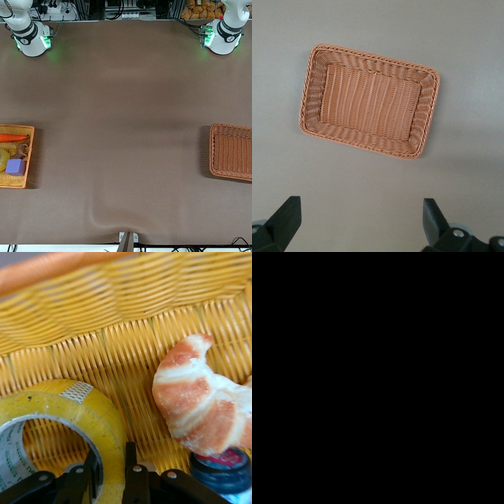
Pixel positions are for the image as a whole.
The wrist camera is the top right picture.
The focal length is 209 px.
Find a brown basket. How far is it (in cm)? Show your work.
Location: (312, 97)
Opposite edges: (303, 87), (431, 116)
Apparent size = sqrt((431 - 303)**2 + (116 - 87)**2) = 131 px
True size ~ 34.4 cm
Distance from the camera = focal length * true size / apparent size = 209 * 34.4 / 131 = 54.9 cm
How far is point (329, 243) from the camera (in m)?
0.67
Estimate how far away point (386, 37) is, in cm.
57.7
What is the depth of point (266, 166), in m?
0.65
